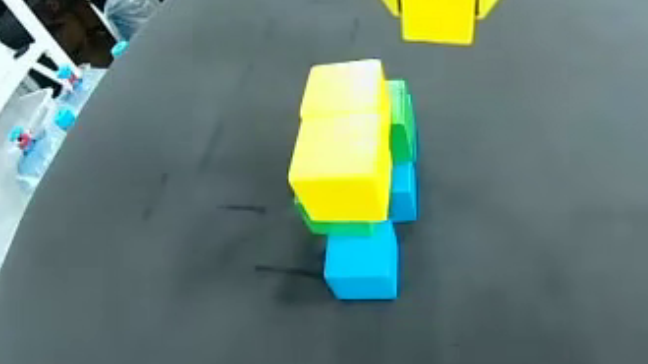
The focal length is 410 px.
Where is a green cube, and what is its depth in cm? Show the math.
Position in the image: (403, 148)
Edges: (400, 81), (403, 162)
Apparent size = √((403 - 400)² + (162 - 81)²) = 81 px
Actual size ≈ 4.0 cm
Distance from the camera = focal length × actual size / apparent size = 410 × 4.0 / 81 = 20.2 cm
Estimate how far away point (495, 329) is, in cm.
18.7
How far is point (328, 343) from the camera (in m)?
0.205
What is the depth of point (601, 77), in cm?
23.8
